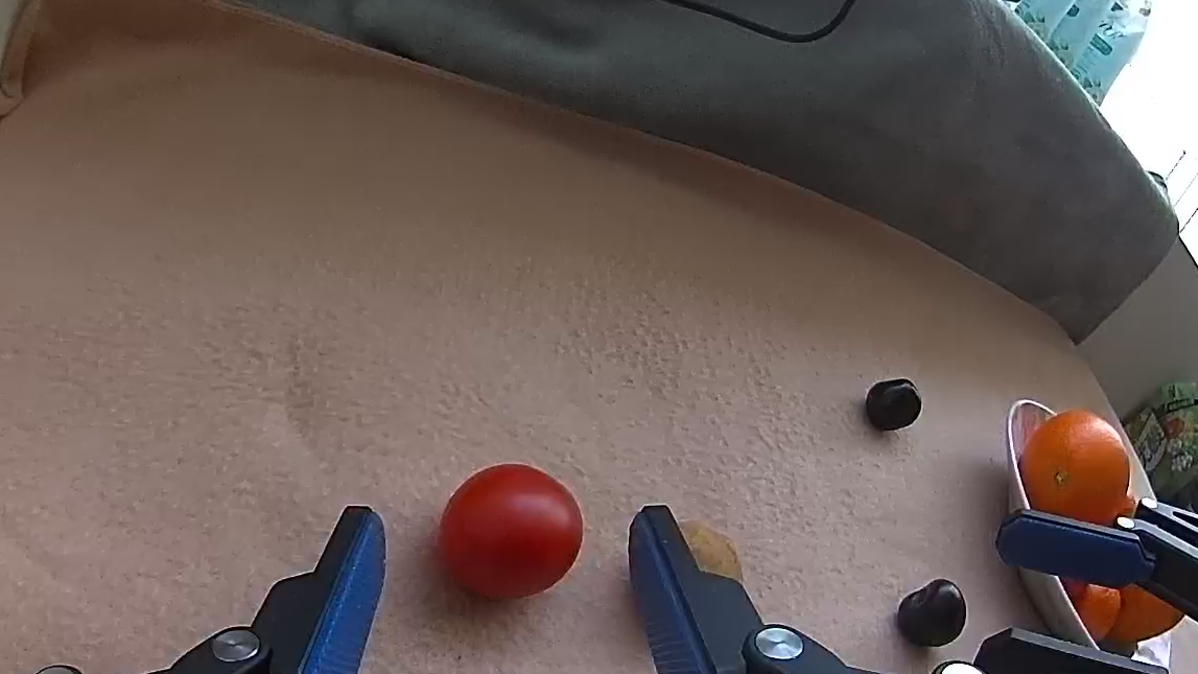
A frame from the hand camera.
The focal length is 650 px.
**Question:** If the arm adds an item to the right end of the row formed by the yellow-brown fruit at (714,551) and the red tomato at (509,531), which one does it go next to, the red tomato at (509,531) or the yellow-brown fruit at (714,551)?
**Answer:** the yellow-brown fruit

**Question:** Turn the picture a full 360 degrees. Is the yellow-brown fruit at (714,551) now to the right or left of the red tomato at (509,531)?
**Answer:** right

